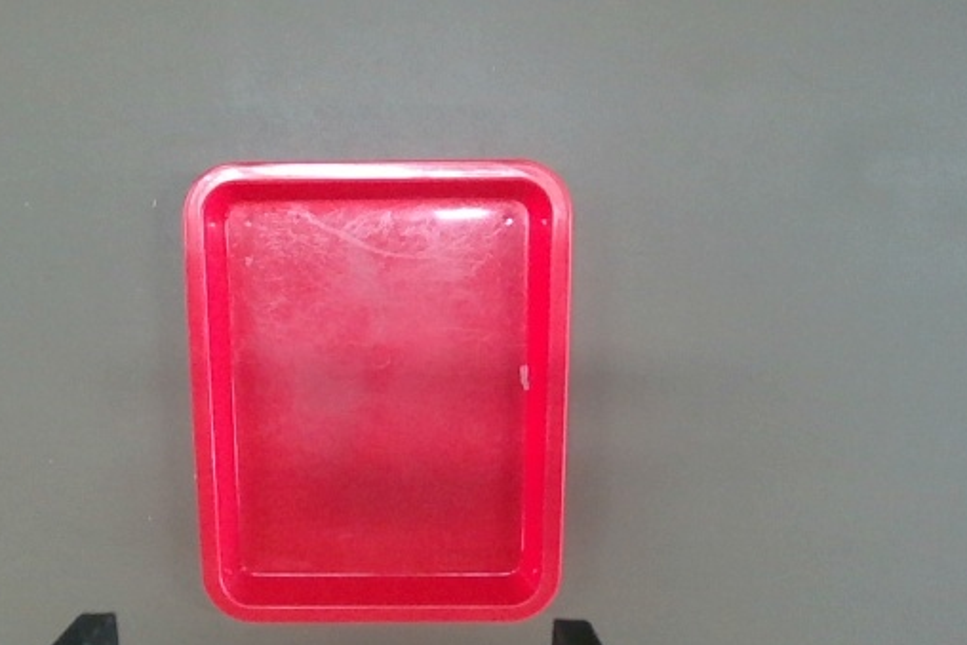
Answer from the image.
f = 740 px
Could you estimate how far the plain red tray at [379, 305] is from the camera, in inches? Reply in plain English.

Approximately 21 in.

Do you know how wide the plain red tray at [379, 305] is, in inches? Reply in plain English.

11 in

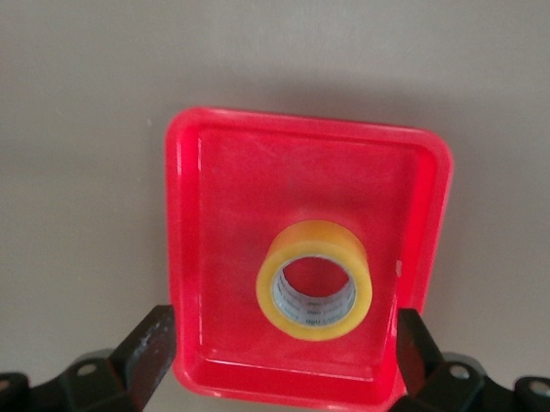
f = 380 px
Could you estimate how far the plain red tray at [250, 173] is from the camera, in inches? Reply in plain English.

Approximately 15 in.

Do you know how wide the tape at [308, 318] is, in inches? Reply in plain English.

4 in

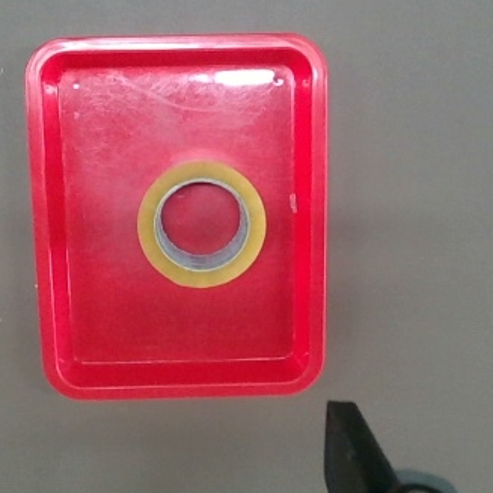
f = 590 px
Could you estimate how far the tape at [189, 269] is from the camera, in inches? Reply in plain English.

Approximately 20 in.

